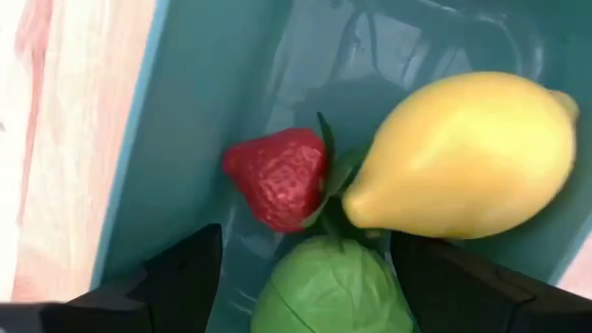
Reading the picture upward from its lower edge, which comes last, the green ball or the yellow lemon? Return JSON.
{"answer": "the yellow lemon"}
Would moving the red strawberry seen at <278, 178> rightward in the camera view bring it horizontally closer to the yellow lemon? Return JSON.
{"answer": "yes"}
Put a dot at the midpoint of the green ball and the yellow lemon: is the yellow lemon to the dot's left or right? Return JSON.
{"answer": "right"}
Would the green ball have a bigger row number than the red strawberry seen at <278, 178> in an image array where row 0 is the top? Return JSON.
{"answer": "yes"}
